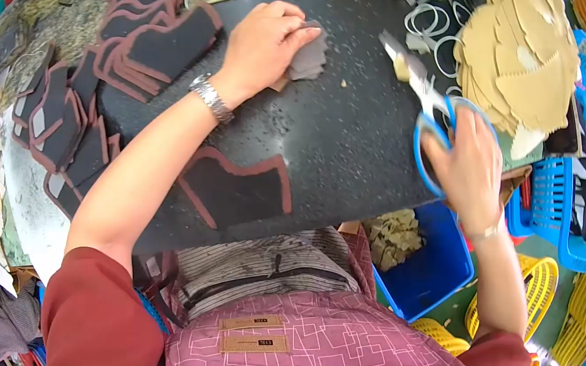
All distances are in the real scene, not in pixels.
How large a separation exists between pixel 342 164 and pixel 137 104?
0.865 feet

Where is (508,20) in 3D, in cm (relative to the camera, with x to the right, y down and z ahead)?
(28.5, -20.8, 22.5)

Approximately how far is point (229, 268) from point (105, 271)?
0.712ft

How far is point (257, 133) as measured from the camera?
1.007ft

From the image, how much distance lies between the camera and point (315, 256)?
397 millimetres

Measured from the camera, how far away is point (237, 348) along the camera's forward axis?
194 mm

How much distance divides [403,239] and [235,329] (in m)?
0.815

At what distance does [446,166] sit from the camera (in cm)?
24.7

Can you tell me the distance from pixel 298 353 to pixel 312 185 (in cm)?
18.2

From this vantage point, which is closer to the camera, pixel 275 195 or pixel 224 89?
pixel 224 89

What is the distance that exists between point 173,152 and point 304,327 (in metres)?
0.204

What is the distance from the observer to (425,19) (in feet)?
0.926

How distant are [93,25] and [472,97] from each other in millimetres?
565

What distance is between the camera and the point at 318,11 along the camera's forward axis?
0.933 feet

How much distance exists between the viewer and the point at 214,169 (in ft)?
1.011

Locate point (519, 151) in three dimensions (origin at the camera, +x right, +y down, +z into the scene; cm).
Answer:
(30.9, -4.0, 27.6)

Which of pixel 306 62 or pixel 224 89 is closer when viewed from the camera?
pixel 224 89

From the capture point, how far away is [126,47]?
0.265 meters

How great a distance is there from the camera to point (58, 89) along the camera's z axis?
0.264 meters

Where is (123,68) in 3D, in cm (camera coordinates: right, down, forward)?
(-20.8, -14.3, 27.0)
